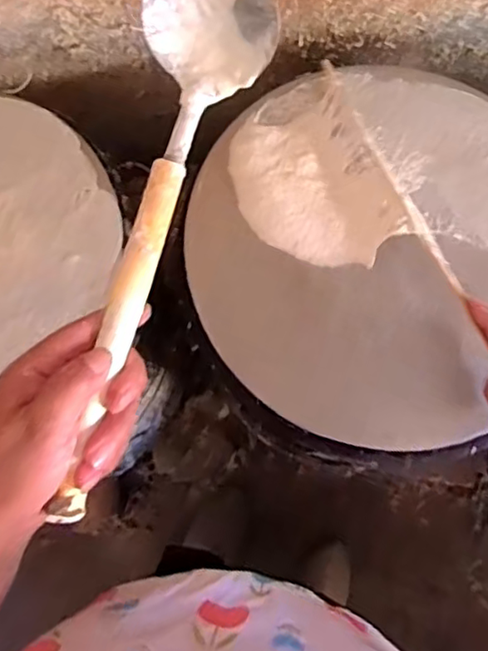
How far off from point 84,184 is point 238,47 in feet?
0.788

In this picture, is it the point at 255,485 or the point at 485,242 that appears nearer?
the point at 485,242

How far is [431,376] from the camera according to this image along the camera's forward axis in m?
0.516

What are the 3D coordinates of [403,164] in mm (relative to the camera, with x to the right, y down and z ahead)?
(158, -160, 555)

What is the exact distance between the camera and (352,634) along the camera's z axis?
0.433 metres

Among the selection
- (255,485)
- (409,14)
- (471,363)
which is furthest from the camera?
(255,485)

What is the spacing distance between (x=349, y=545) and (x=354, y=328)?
0.901 meters

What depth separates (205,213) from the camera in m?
0.561

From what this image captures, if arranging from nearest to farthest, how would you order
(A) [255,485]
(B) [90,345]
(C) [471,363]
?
(B) [90,345]
(C) [471,363]
(A) [255,485]

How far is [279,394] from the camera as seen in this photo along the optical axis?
0.538 metres

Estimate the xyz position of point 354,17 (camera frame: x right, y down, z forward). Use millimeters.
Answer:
(121, -337, 587)

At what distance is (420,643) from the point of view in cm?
130.1

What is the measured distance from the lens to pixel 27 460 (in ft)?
1.155

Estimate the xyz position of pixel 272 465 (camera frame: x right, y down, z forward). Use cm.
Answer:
(6.3, 25.4, 126.3)

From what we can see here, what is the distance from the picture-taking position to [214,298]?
54.9 cm

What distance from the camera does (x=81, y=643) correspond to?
0.392m

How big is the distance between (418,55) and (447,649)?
1166mm

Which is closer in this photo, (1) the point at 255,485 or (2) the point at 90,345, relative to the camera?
(2) the point at 90,345

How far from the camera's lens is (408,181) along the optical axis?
55.1cm

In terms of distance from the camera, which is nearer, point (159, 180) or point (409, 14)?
point (159, 180)

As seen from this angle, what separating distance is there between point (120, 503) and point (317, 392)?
93.8 centimetres

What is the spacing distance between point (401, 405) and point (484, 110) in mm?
309

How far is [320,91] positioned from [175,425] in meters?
0.608
